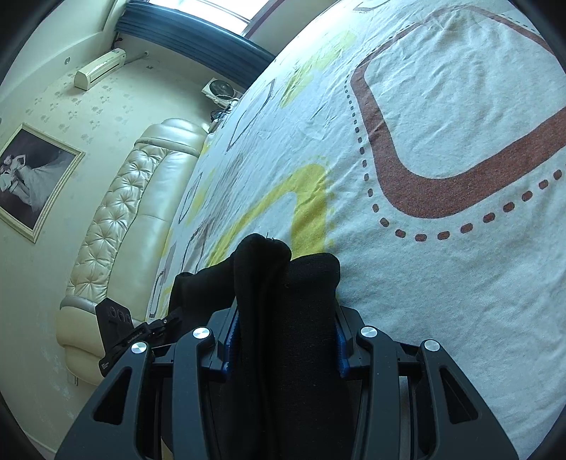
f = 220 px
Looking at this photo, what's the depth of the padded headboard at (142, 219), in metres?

1.065m

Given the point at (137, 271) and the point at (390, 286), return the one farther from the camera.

The point at (137, 271)

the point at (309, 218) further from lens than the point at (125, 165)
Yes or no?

No

